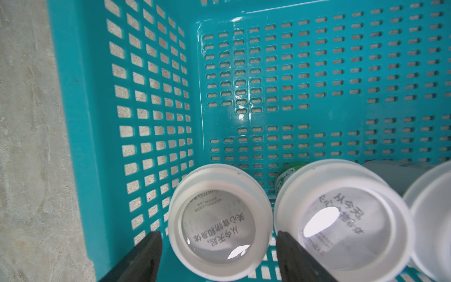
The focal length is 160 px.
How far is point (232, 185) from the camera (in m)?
0.096
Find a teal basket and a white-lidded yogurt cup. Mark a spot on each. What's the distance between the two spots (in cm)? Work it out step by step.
Teal basket: at (256, 85), depth: about 15.8 cm
White-lidded yogurt cup: at (219, 223), depth: about 10.8 cm
Gap in the image plane: about 11.3 cm
Depth gap = 15.8 - 10.8 = 5.0 cm
Straight-line distance = sqrt(gap in the image plane^2 + depth gap^2) = sqrt(11.3^2 + 5.0^2) = 12.4 cm
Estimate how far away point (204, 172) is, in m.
0.104
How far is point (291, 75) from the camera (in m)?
0.153
